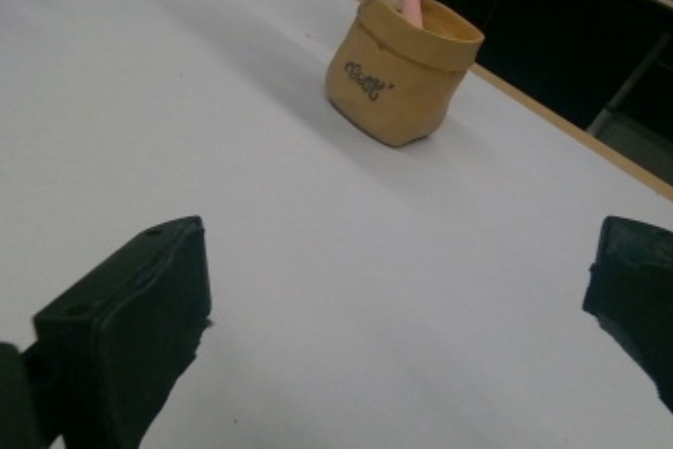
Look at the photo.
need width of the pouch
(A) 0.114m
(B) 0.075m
B
